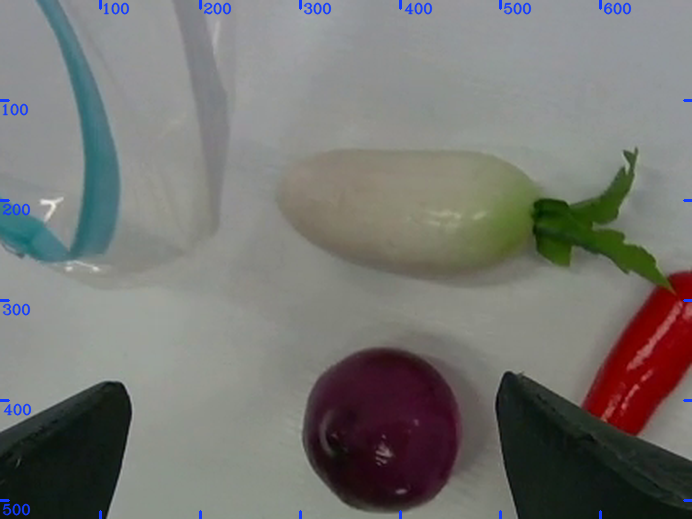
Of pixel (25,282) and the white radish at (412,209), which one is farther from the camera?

pixel (25,282)

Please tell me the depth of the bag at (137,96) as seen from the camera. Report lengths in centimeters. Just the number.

42.0

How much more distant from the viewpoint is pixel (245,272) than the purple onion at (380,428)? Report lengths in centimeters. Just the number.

10.4

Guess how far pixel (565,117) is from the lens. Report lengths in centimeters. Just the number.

31.1

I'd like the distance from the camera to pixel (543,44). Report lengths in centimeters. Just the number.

31.8

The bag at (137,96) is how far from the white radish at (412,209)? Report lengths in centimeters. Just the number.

22.8

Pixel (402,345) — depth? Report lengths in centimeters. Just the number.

33.4

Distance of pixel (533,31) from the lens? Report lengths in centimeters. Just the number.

32.1

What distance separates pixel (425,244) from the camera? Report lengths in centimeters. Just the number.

28.4

